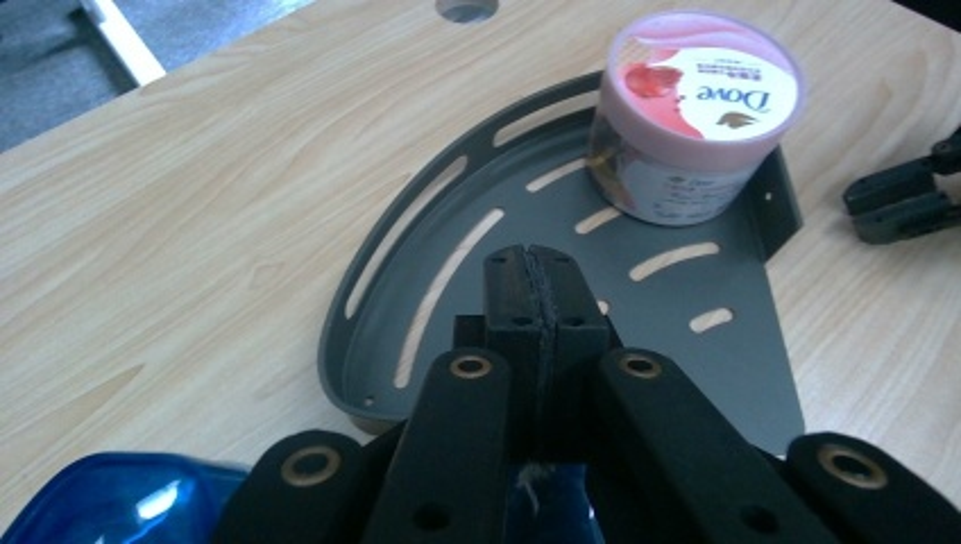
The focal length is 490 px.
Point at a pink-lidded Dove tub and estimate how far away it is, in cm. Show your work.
Position in the image: (701, 96)
Edge pixels: (598, 98), (777, 139)
Span in the image = √((777 - 598)² + (139 - 98)²) = 184 px
Real span ≈ 8.6 cm
Depth = focal length · real span / span in the image = 490 · 8.6 / 184 = 22.9 cm
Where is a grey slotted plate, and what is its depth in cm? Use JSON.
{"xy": [502, 196], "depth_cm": 29.2}
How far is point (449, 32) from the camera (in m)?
0.37
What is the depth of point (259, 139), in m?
0.32
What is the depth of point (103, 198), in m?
0.30
